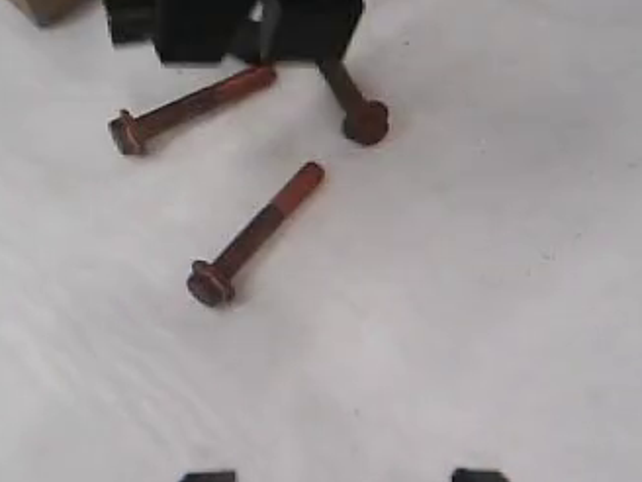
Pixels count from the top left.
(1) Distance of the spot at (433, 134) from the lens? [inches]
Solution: About 15.9 in
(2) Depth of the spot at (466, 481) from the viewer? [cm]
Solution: About 11.2 cm
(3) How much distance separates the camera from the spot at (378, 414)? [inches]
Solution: About 13.8 in
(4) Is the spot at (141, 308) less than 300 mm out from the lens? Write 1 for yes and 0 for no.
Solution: 0
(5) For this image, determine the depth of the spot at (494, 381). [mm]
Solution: About 351 mm
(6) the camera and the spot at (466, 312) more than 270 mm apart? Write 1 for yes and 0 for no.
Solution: 1
